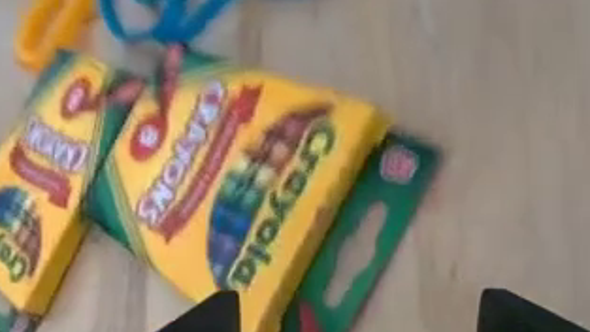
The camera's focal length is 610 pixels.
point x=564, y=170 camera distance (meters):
0.140
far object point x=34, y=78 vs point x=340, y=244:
point x=34, y=78
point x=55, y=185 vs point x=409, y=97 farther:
point x=55, y=185
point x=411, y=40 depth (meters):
0.179
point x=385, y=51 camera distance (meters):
0.182
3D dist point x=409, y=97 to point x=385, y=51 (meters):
0.019
